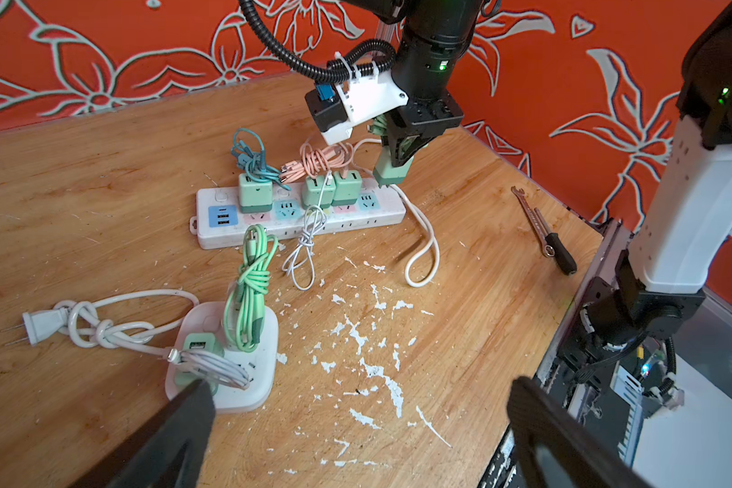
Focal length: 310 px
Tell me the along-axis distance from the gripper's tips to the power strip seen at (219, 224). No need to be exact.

Estimated 29 cm.

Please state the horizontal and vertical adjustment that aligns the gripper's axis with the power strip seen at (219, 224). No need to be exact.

The sideways and vertical offset from the gripper's axis to the power strip seen at (219, 224) is 18 cm to the left and 10 cm down.

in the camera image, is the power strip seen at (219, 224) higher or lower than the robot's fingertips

In the camera image, the power strip seen at (219, 224) appears higher than the robot's fingertips.

